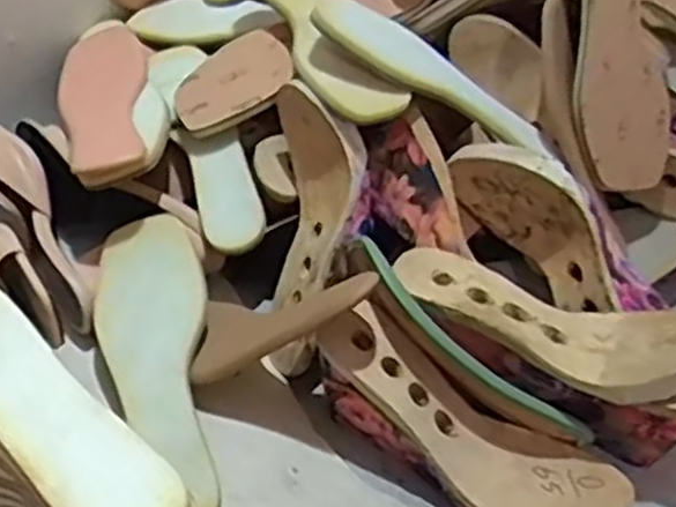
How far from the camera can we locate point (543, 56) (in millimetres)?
765

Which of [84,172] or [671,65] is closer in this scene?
[84,172]

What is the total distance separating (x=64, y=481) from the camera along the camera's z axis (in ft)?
1.279

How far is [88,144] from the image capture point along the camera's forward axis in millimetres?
737

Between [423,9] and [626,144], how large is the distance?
0.212 m

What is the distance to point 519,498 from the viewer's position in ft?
2.105

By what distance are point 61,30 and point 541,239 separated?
486mm

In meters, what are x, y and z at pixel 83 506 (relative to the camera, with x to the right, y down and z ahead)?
(-0.110, 0.109, 0.384)

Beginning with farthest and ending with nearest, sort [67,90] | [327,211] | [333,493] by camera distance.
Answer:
[67,90] > [327,211] > [333,493]

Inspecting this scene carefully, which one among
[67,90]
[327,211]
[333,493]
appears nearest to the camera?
[333,493]

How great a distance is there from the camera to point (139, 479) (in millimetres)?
393

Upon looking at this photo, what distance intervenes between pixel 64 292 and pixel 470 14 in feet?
1.371

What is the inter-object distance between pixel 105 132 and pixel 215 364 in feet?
0.727

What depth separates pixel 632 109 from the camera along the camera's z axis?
75.4cm

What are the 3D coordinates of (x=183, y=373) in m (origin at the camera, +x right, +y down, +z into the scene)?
(-0.116, 0.089, 0.665)

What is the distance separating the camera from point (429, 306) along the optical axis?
655 mm

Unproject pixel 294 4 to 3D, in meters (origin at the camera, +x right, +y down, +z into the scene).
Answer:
(-0.038, -0.213, 0.762)

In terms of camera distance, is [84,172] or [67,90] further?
[67,90]

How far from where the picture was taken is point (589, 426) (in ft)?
2.197

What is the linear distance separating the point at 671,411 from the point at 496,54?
13.28 inches

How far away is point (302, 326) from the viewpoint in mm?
646

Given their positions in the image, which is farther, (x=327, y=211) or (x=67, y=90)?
(x=67, y=90)

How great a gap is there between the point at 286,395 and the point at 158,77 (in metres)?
0.310
